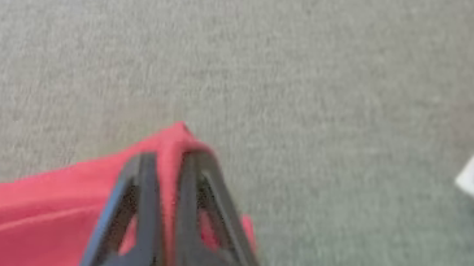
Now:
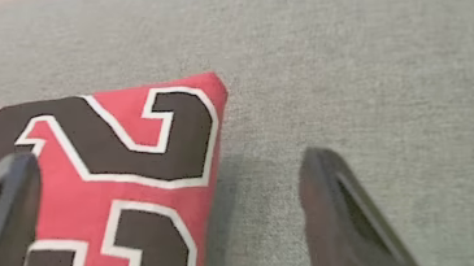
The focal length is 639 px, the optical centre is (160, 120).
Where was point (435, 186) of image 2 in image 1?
out of view
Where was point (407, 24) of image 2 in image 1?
out of view
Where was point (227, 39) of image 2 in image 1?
out of view
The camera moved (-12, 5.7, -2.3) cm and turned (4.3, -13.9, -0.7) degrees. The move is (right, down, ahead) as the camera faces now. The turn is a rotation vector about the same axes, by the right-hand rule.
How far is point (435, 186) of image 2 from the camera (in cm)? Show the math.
Same point in image 1: out of view, so can't triangulate
Depth ≈ 17.8 cm
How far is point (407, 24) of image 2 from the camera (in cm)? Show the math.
Same point in image 1: out of view, so can't triangulate
Depth ≈ 23.3 cm
